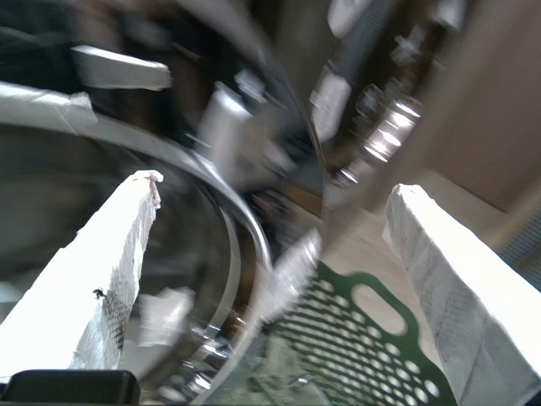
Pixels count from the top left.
Is the camera more than 1000 millimetres away from the spot at pixel (393, 398)? -> No.
Is the camera more than 1300 millimetres away from the green basket at (360, 344)? -> No.
Is the camera more than 900 millimetres away from the spot at pixel (317, 113)? -> No.
Is the camera more than 410 millimetres away from the spot at pixel (397, 316)? -> Yes.
Is the camera more than 2000 millimetres away from the spot at pixel (270, 380)? -> No.
